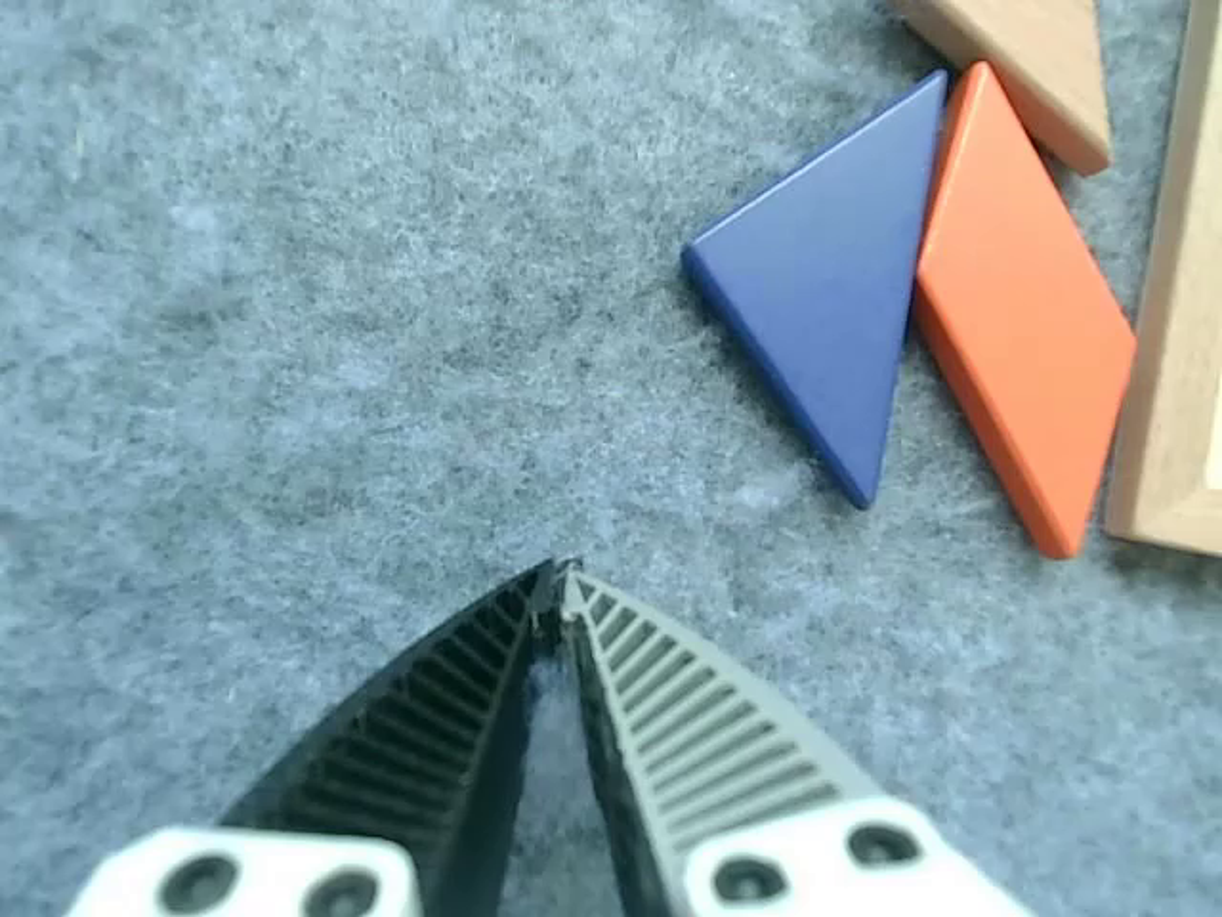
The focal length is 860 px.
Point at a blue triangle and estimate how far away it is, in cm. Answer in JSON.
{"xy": [821, 316], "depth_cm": 12.4}
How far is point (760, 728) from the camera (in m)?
0.091
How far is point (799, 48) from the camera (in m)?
0.134
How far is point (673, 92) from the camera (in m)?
0.133
